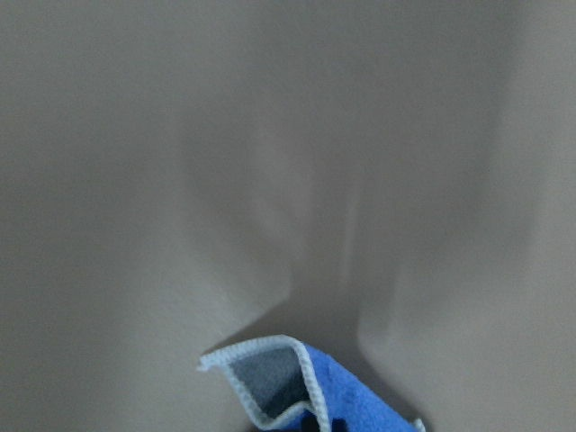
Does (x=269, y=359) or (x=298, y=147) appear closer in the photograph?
(x=298, y=147)

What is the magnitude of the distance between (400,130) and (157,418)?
0.523ft

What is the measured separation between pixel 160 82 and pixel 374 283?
109mm

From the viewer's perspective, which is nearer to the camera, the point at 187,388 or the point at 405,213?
the point at 405,213

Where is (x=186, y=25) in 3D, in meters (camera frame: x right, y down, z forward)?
(-0.034, -0.063, 0.138)

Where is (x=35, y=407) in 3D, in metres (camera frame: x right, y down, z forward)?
(-0.111, 0.084, 0.181)

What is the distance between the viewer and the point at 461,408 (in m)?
0.184

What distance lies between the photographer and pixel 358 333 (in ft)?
0.563

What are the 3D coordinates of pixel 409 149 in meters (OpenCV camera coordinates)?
(0.044, -0.024, 0.151)

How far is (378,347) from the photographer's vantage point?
174 mm

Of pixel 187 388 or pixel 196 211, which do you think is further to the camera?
pixel 187 388

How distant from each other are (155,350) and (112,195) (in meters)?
0.067

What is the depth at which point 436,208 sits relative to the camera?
0.157 metres

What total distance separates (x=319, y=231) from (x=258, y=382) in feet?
0.231

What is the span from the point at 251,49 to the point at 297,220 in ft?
0.206

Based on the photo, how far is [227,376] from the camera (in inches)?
6.95

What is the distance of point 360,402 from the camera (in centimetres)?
15.5

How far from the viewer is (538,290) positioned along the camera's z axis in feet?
0.560

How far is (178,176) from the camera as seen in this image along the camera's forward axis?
5.99 inches

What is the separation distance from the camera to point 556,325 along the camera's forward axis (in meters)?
0.176

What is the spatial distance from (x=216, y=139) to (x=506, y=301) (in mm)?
133
